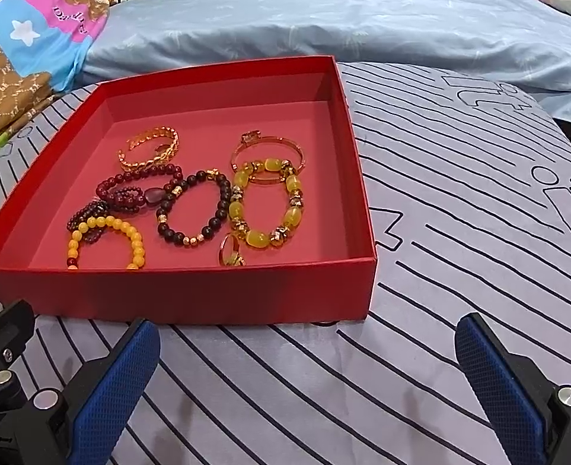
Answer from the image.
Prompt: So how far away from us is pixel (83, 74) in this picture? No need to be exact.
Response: 51 cm

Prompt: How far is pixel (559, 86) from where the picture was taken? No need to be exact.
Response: 41 cm

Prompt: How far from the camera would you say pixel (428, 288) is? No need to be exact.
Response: 19 cm

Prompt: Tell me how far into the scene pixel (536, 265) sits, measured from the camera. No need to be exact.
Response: 19 cm

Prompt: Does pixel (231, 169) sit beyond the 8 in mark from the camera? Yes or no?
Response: Yes

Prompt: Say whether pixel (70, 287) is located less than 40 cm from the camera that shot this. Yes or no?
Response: Yes

